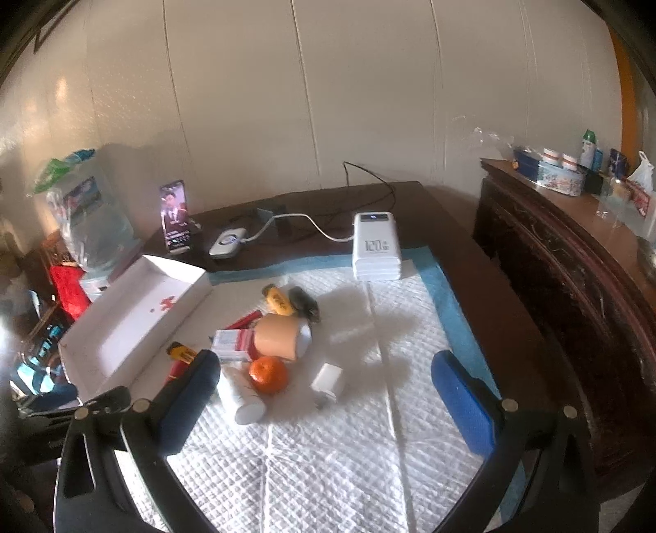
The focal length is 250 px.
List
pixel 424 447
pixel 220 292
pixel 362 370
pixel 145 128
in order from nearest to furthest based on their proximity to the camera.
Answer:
pixel 424 447, pixel 362 370, pixel 220 292, pixel 145 128

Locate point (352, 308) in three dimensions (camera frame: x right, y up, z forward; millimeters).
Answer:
(35, -42, 331)

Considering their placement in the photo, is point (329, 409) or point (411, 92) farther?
point (411, 92)

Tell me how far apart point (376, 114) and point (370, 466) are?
2.469 feet

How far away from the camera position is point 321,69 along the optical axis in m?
0.509

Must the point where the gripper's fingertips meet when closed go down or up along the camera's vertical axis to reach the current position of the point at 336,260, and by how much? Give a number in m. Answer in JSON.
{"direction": "up", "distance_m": 0.064}

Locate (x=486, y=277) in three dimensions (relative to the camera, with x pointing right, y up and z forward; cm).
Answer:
(24.8, -0.1, 33.5)

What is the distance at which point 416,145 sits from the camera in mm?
639

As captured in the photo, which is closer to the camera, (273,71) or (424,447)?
(424,447)

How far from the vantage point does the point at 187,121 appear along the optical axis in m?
0.581

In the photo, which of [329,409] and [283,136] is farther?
[283,136]

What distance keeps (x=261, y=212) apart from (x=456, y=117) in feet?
2.056

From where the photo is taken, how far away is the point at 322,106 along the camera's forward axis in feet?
1.903

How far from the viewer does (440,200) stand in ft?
2.442

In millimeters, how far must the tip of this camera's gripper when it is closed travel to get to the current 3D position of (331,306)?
210

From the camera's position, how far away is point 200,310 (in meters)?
0.367

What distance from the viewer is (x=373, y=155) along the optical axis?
667 mm

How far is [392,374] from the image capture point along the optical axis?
248 mm

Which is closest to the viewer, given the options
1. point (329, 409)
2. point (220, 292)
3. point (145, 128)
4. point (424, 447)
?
point (424, 447)

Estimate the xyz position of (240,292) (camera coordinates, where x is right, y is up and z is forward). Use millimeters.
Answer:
(-138, -24, 390)

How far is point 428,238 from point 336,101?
0.459 meters

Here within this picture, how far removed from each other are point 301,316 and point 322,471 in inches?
7.60

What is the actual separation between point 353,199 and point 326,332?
0.419 meters

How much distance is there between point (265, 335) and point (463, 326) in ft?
0.773

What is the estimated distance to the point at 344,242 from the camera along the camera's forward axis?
0.464 m

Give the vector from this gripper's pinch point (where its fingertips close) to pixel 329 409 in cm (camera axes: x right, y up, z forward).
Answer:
(0.2, -9.6, 9.8)

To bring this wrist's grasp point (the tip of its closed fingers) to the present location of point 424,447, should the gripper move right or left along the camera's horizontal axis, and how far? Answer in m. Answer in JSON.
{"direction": "right", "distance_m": 0.089}
